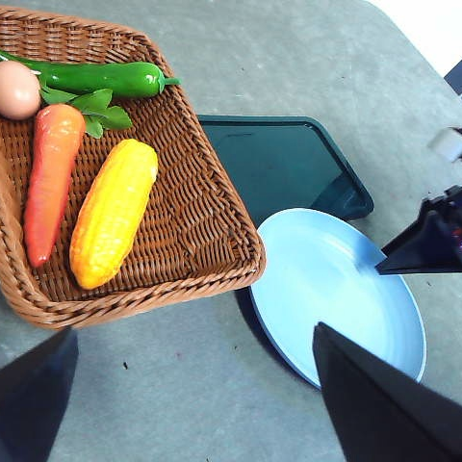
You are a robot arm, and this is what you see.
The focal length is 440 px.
How far ahead of your fingertips is the flat black tray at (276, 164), counting only the way the gripper faces? 42.3 cm
What's the along-axis gap between the gripper tips and the orange carrot? 21.9 cm
How far away along the pointing direction is the wicker basket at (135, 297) from the gripper fingertips? 14.0 cm
Does the green pepper appear on the right-hand side relative to the gripper? (Y/N) N
What's the vertical misalignment between the gripper heading and the round peach-pink fruit, seen in the wrist cam? up by 5.4 cm
